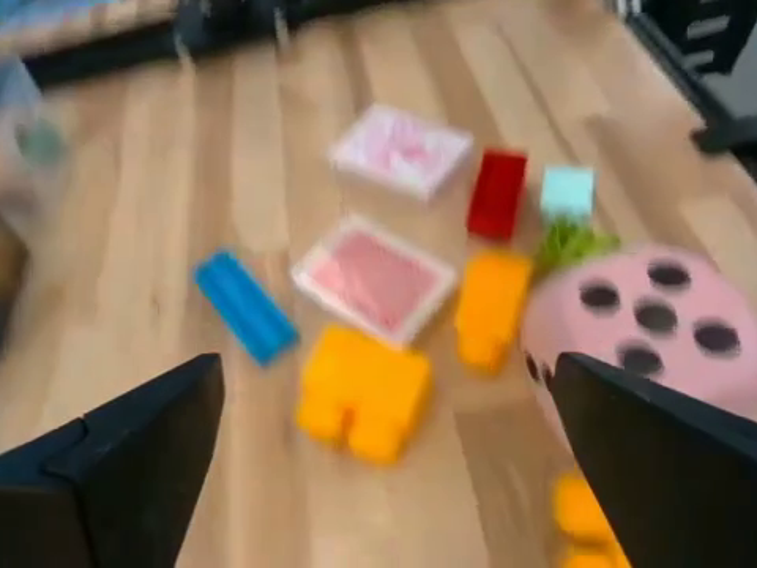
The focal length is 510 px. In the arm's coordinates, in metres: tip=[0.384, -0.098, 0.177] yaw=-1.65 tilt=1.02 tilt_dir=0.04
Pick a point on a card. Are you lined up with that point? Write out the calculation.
Card: pixel (380, 283)
Spot straight below the gripper: (444, 550)
Gap right in the picture ≈ -0.024 m
Gap up in the picture ≈ 0.163 m
Picture right, in the arm's axes = (cos(yaw), sin(yaw)) = (cos(-1.65), sin(-1.65)) = (-0.079, -0.997)
Picture up, in the arm's axes = (-sin(yaw), cos(yaw)) = (0.997, -0.079)
Move = gap right * picture right + gap up * picture up = -0.024 * (-0.079, -0.997) + 0.163 * (0.997, -0.079) = (0.164, 0.011) m
New position = tip + move = (0.384, -0.098) + (0.164, 0.011) = (0.548, -0.087) m
Length of the move = sqrt(0.164^2 + 0.011^2) = 0.164 m
Lined up (within 0.02 m)? 0.164 >= 0.02, so no
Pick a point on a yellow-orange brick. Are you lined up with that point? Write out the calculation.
Yellow-orange brick: pixel (366, 379)
Spot straight below the gripper: (444, 550)
Gap right in the picture ≈ -0.030 m
Gap up in the picture ≈ 0.079 m
Picture right, in the arm's axes = (cos(yaw), sin(yaw)) = (cos(-1.65), sin(-1.65)) = (-0.079, -0.997)
Picture up, in the arm's axes = (-sin(yaw), cos(yaw)) = (0.997, -0.079)
Move = gap right * picture right + gap up * picture up = -0.030 * (-0.079, -0.997) + 0.079 * (0.997, -0.079) = (0.081, 0.024) m
New position = tip + move = (0.384, -0.098) + (0.081, 0.024) = (0.465, -0.074) m
Length of the move = sqrt(0.081^2 + 0.024^2) = 0.084 m
Lined up (within 0.02 m)? 0.084 >= 0.02, so no
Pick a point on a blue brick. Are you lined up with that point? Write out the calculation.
Blue brick: pixel (261, 325)
Spot straight below the gripper: (444, 550)
Gap right in the picture ≈ -0.103 m
Gap up in the picture ≈ 0.133 m
Picture right, in the arm's axes = (cos(yaw), sin(yaw)) = (cos(-1.65), sin(-1.65)) = (-0.079, -0.997)
Picture up, in the arm's axes = (-sin(yaw), cos(yaw)) = (0.997, -0.079)
Move = gap right * picture right + gap up * picture up = -0.103 * (-0.079, -0.997) + 0.133 * (0.997, -0.079) = (0.141, 0.092) m
New position = tip + move = (0.384, -0.098) + (0.141, 0.092) = (0.525, -0.006) m
Length of the move = sqrt(0.141^2 + 0.092^2) = 0.168 m
Lined up (within 0.02 m)? 0.168 >= 0.02, so no
